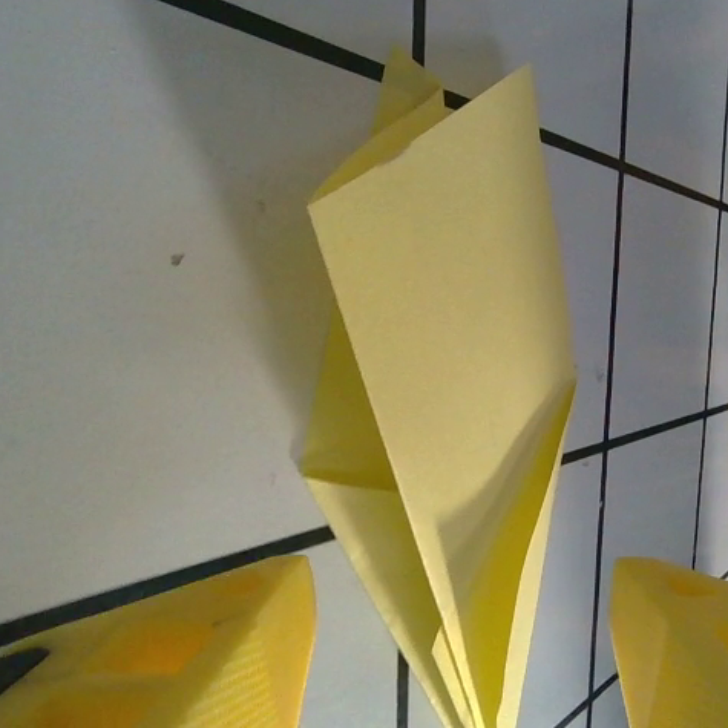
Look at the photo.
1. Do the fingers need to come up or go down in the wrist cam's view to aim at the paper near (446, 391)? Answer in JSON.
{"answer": "up"}
